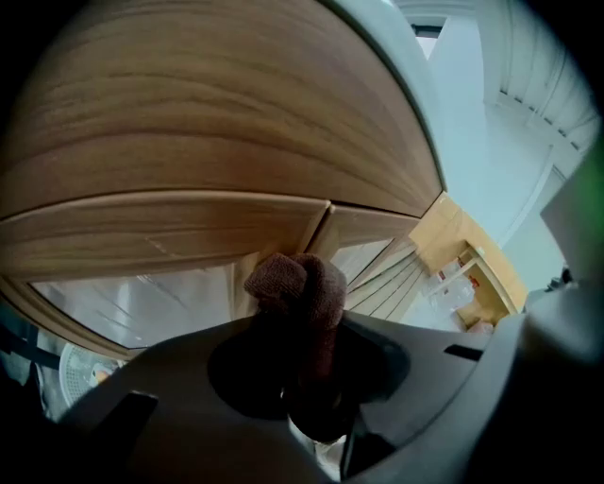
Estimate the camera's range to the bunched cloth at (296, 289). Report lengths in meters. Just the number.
0.081
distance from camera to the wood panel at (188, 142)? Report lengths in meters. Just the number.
0.029
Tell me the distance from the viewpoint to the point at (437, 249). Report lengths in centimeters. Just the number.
155.9
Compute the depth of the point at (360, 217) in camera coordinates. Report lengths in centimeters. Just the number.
11.1
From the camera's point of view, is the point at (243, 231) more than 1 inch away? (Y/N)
Y.
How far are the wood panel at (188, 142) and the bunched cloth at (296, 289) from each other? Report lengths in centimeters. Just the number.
8.2
